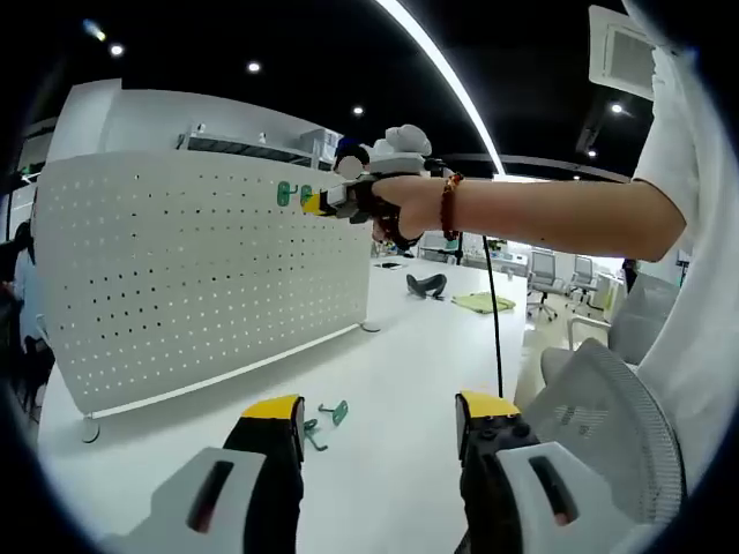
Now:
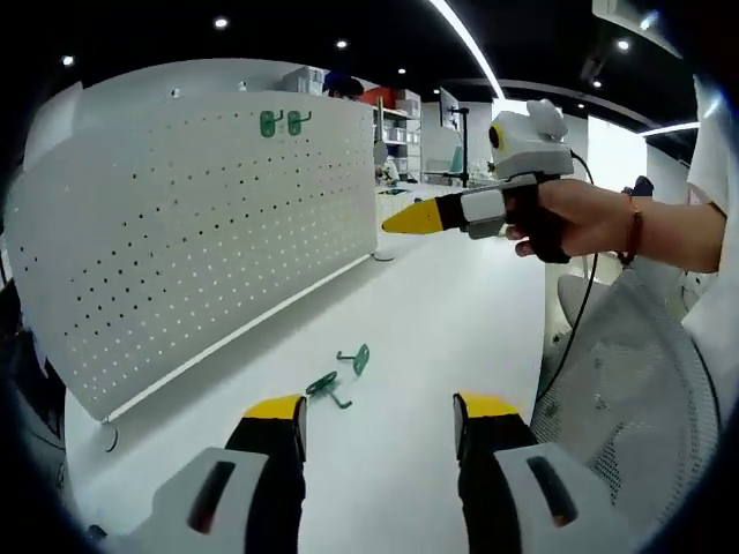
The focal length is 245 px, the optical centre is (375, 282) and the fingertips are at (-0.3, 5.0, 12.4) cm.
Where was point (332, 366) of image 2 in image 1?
[313, 415]
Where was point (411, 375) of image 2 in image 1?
[386, 431]
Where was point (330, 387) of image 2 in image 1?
[310, 432]
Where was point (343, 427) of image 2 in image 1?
[319, 466]
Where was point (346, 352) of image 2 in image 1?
[327, 405]
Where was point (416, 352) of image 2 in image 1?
[392, 412]
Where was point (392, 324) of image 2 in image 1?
[372, 387]
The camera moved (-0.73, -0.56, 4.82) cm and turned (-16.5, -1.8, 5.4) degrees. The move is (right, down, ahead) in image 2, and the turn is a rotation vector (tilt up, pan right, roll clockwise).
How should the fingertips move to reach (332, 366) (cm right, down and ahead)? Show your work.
In image 1: (313, 415)
Lens distortion: too large to triangulate
Depth ≈ 30.3 cm
Right of the camera ≈ -5.6 cm
Down from the camera ≈ 10.9 cm
Offset = (right, down, depth) − fingertips = (-5.6, 10.9, 30.3) − (-0.3, 5.0, 12.4) = (-5.3, 5.9, 17.9) cm
Between the fingers? no
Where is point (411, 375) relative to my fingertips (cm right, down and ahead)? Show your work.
In image 1: (386, 431)
Lens distortion: too large to triangulate
Depth ≈ 28.5 cm
Right of the camera ≈ 4.5 cm
Down from the camera ≈ 11.5 cm
Offset = (right, down, depth) − fingertips = (4.5, 11.5, 28.5) − (-0.3, 5.0, 12.4) = (4.8, 6.5, 16.1) cm
Between the fingers? no
